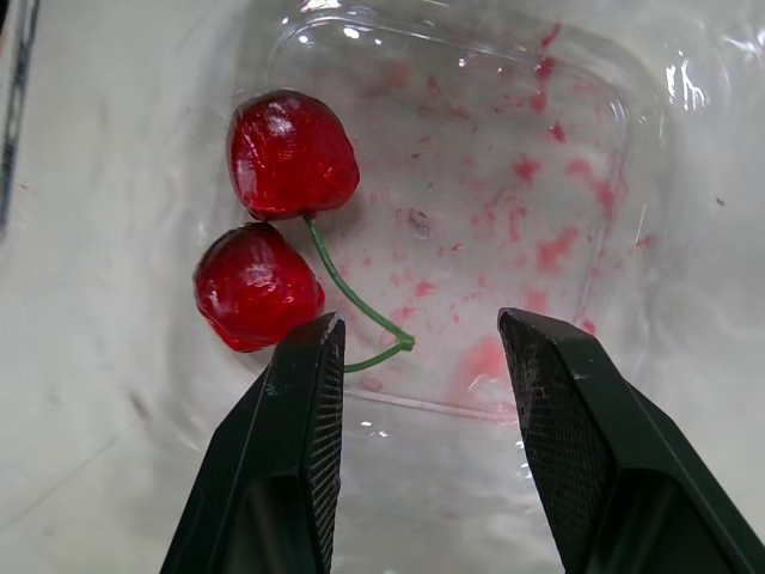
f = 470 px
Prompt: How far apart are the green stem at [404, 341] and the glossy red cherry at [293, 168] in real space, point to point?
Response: 0.055 metres

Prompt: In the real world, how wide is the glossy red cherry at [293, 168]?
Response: 0.027 metres

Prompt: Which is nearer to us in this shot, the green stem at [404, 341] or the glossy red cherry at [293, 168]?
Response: the glossy red cherry

